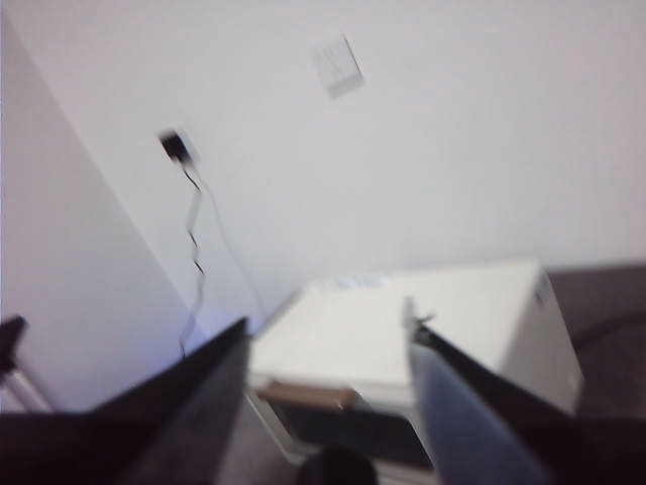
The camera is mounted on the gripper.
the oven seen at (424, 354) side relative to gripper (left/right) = Right
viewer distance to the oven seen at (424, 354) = 11.0cm
